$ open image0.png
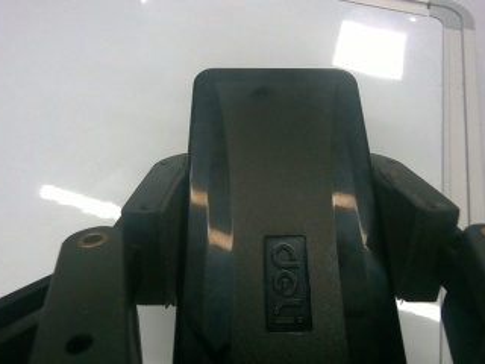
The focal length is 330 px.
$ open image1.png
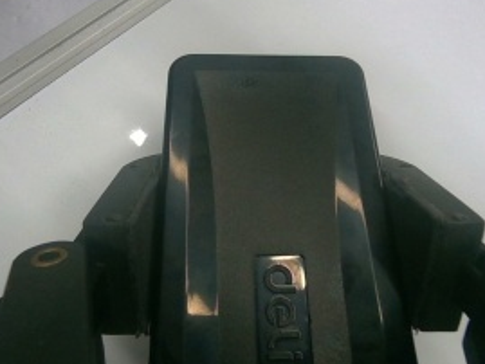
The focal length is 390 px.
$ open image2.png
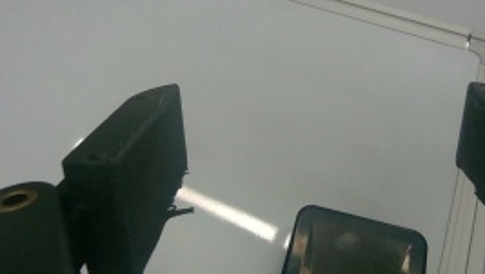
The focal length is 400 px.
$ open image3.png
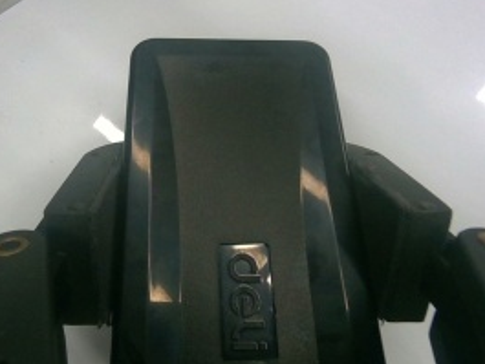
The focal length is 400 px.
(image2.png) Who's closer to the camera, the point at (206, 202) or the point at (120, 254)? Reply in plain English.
Should be the point at (120, 254).
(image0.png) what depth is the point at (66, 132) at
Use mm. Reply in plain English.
That's 164 millimetres.
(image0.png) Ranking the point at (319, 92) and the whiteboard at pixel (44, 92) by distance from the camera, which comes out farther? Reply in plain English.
I think the whiteboard at pixel (44, 92).
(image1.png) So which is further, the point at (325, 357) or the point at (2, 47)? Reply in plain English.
It's the point at (2, 47).
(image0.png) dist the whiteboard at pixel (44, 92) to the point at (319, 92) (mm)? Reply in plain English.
Somewhere around 151 millimetres.
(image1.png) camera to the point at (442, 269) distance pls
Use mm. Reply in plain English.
Maybe 73 millimetres.
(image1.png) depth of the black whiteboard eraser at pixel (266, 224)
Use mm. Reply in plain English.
The camera is 81 millimetres from the black whiteboard eraser at pixel (266, 224).
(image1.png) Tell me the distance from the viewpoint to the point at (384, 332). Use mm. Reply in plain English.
It's roughly 72 millimetres from the lens.
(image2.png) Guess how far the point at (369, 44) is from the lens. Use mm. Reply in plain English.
It's roughly 232 millimetres from the lens.
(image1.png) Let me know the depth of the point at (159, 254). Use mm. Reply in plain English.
It's about 81 millimetres away.
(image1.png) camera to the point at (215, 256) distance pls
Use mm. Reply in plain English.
Maybe 78 millimetres.
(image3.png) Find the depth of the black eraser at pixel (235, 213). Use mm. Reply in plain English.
About 79 millimetres.
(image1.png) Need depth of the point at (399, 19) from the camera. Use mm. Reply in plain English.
Somewhere near 157 millimetres.
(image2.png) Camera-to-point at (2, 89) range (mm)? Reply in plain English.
The depth is 243 millimetres.
